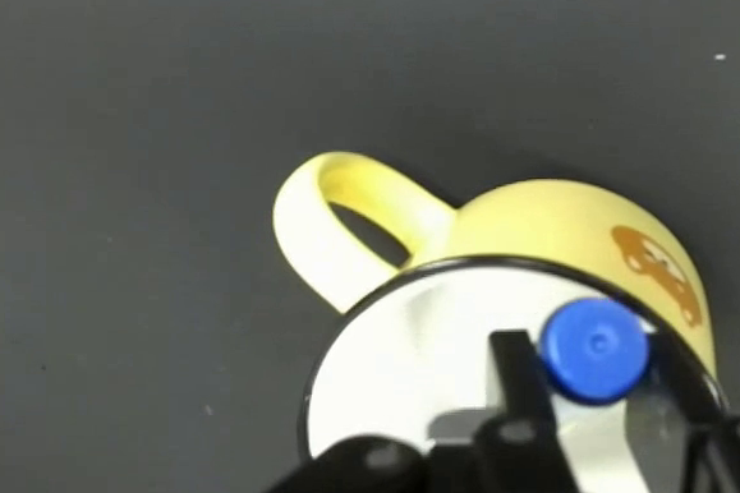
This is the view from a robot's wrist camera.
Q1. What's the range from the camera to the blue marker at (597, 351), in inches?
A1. Roughly 6 in from the viewpoint.

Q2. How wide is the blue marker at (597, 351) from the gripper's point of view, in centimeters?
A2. Maybe 2 cm.

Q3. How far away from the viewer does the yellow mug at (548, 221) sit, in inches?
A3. The camera is 9 in from the yellow mug at (548, 221).

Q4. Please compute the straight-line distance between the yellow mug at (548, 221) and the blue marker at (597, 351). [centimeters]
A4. Around 6 cm, point to point.

